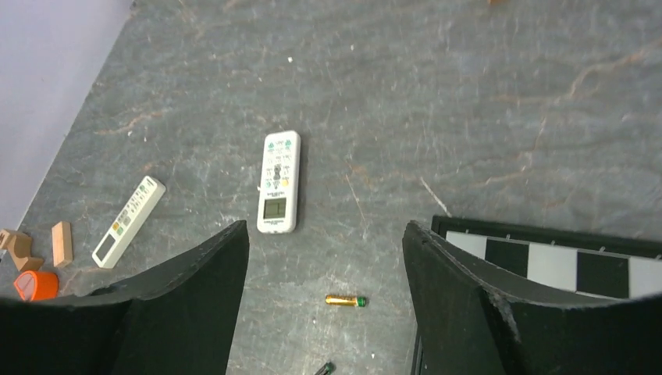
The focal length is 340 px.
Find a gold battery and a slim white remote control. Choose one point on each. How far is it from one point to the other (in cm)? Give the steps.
Gold battery: at (334, 300), depth ≈ 36.4 cm
Slim white remote control: at (279, 180), depth ≈ 42.0 cm
Gap in the image plane ≈ 14.8 cm
Depth gap = 42.0 - 36.4 = 5.6 cm
Total distance = sqrt(gap in the image plane^2 + depth gap^2) = sqrt(14.8^2 + 5.6^2) = 15.8 cm
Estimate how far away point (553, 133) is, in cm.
34.1
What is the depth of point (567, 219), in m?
0.31
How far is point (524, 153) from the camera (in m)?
0.34
